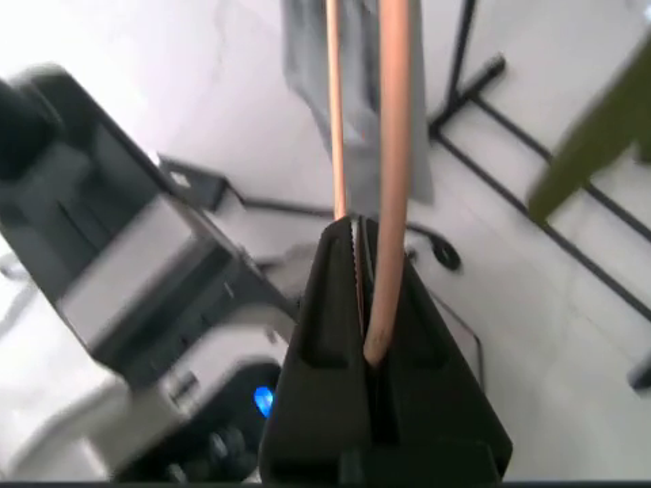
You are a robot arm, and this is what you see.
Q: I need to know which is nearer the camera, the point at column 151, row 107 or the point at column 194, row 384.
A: It looks like the point at column 194, row 384 is nearer.
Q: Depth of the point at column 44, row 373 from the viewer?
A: Depth: 41.7 in.
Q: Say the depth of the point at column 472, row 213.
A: That's 42.3 in.
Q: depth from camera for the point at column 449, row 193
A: 43.1 in.
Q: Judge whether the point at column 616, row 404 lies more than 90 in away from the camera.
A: no
